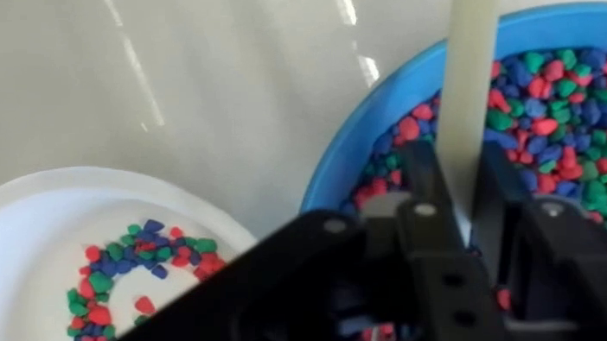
In camera coordinates, the spot at (22, 313) has a depth of 28.0 centimetres.
As far as I can tell, the spot at (507, 326) is 8.9 centimetres from the camera.
The spot at (135, 108) is at a depth of 26.8 centimetres.
The spot at (188, 41) has a depth from the camera of 25.8 centimetres.
The camera is separated from the spot at (519, 195) by 13.5 centimetres.
From the lens, the spot at (358, 314) is about 12.5 centimetres away.
